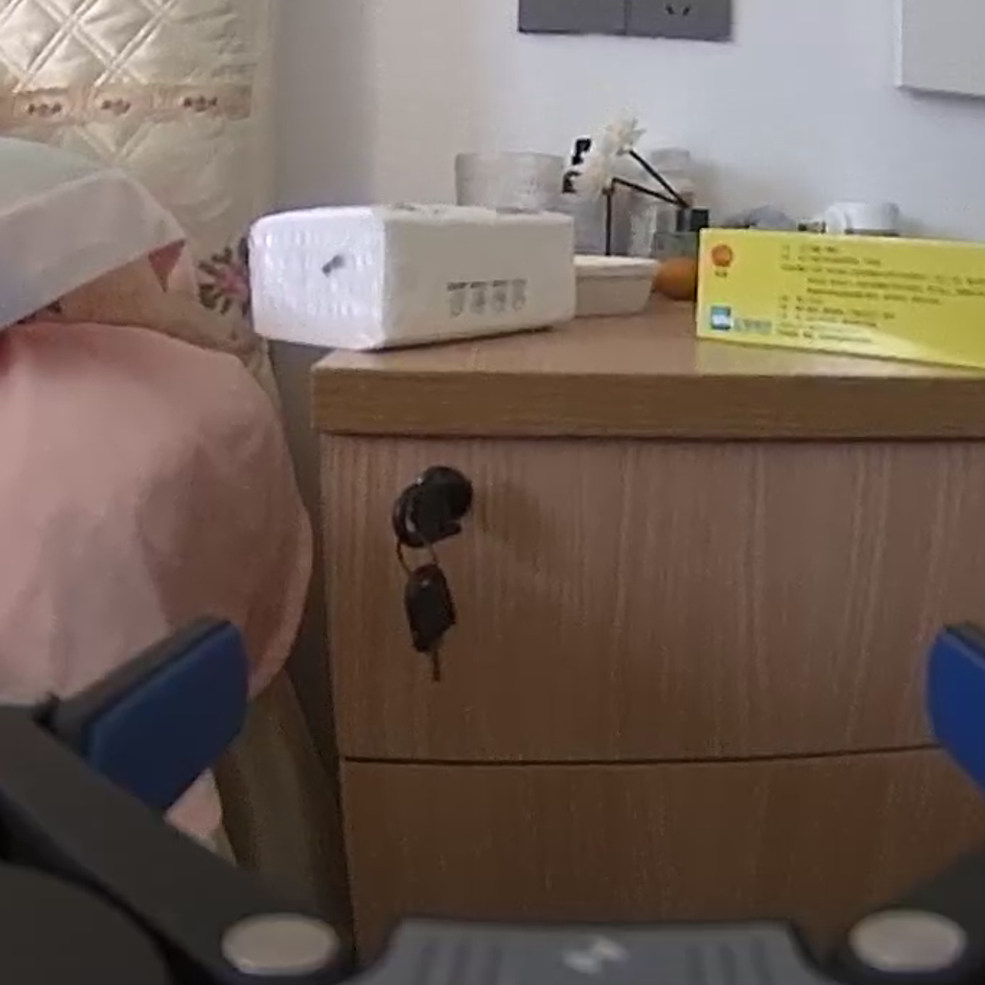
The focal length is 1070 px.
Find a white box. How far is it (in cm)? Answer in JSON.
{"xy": [367, 277], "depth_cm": 43.3}
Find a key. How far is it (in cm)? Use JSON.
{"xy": [431, 609], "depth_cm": 40.2}
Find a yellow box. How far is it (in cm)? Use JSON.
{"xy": [880, 297], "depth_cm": 45.7}
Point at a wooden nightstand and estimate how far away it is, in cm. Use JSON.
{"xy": [711, 557], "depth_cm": 42.7}
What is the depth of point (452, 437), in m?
0.41
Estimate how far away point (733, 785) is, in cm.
44.4
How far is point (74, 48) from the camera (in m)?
0.65
